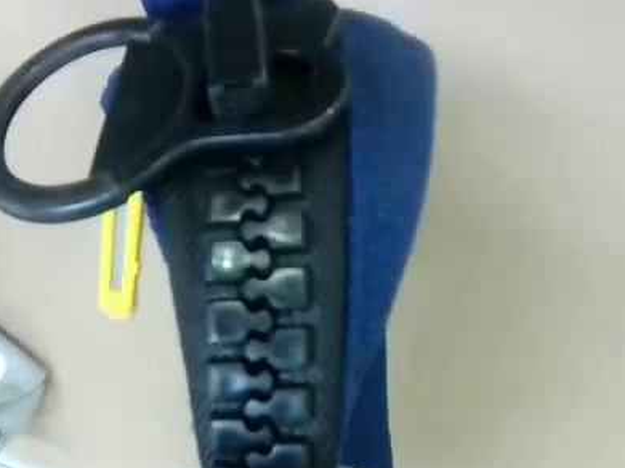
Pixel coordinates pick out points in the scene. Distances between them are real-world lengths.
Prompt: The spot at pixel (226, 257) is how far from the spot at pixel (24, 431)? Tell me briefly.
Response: Looks like 0.410 meters.

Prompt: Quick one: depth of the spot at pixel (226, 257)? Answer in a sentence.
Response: Its depth is about 0.072 meters.

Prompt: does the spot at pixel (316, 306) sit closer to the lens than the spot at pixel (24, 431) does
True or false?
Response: True

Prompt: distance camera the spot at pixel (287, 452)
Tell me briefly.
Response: Estimated at 0.075 meters.

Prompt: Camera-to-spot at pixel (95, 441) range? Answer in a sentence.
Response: Its depth is about 0.378 meters.

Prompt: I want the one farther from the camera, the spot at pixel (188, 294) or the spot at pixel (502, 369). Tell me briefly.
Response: The spot at pixel (502, 369), by depth.

